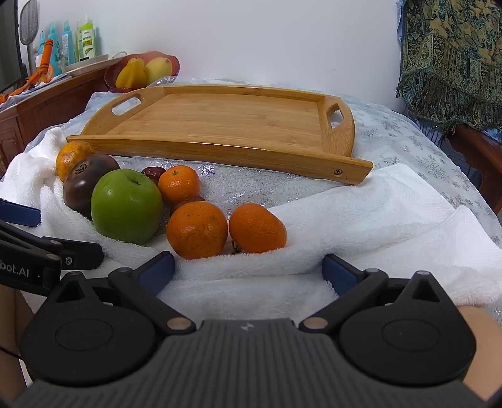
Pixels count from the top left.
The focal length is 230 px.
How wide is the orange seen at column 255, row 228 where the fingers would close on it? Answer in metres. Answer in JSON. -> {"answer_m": 0.038}
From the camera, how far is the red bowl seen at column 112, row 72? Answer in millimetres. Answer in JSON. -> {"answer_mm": 516}
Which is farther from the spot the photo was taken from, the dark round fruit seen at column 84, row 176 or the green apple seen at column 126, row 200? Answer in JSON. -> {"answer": "dark round fruit"}
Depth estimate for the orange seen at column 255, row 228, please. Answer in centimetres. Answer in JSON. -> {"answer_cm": 14.4}
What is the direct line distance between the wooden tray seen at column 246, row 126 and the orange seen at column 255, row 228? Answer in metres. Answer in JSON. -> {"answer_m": 0.184}
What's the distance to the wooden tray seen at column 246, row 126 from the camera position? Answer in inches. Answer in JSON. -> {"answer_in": 11.4}
